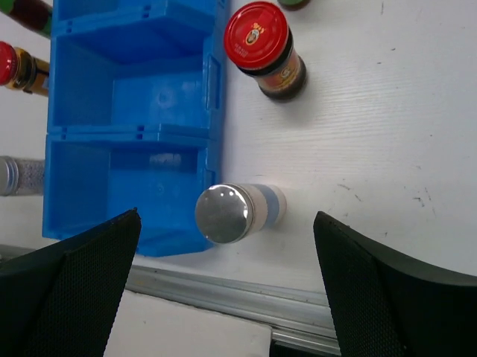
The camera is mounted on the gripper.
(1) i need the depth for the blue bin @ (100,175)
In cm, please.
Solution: approx. 50.0cm
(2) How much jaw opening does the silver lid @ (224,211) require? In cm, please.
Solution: approx. 5.7cm
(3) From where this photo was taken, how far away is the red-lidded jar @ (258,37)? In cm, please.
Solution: approx. 28.1cm
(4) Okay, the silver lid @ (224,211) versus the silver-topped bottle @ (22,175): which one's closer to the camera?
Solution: the silver lid
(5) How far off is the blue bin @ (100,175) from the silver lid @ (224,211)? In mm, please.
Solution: approx. 322mm
